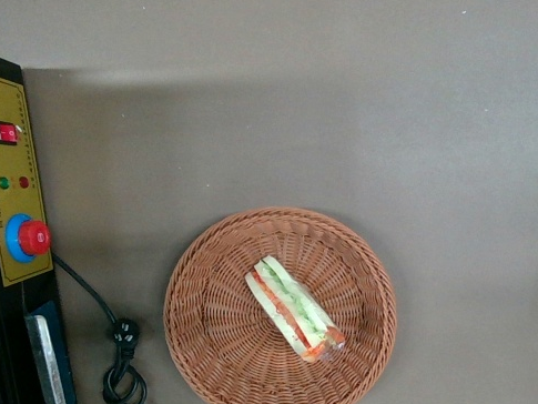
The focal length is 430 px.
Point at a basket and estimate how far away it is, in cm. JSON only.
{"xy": [230, 351], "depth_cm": 59.4}
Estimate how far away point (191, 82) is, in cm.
53.7
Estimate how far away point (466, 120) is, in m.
0.550
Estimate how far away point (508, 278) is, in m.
0.591
